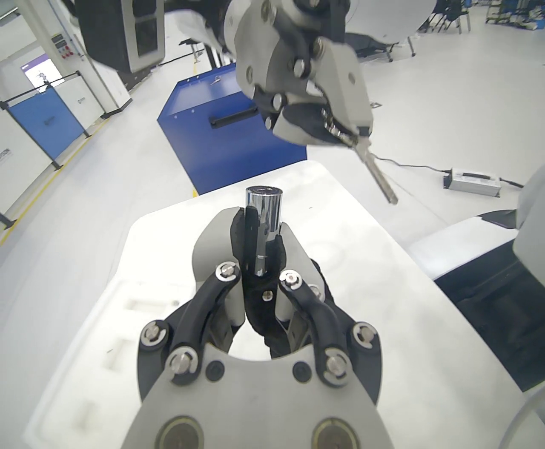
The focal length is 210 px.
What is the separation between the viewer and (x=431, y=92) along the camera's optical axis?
2.072 m

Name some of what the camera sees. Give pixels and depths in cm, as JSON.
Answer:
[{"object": "key", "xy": [377, 172], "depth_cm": 10.7}, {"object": "lock", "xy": [263, 203], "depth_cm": 10.9}]

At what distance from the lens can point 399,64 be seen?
2.821m

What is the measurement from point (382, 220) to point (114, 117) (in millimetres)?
6165

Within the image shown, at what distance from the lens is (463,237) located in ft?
1.959

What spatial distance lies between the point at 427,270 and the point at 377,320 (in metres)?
0.417

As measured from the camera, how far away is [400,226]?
1.129 m

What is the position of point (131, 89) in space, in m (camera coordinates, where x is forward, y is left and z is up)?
(6.448, 4.277, 4.607)

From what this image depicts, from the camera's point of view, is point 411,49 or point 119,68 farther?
point 411,49

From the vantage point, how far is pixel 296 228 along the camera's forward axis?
0.453 meters

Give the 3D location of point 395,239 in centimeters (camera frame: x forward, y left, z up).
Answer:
(108.1, -72.9, -5.9)

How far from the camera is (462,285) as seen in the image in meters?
0.575

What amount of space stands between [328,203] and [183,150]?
0.445 metres

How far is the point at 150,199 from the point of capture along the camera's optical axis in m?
1.854

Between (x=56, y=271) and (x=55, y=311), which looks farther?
(x=56, y=271)

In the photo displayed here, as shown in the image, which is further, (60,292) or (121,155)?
(121,155)

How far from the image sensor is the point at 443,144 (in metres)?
1.494

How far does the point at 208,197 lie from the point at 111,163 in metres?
2.976
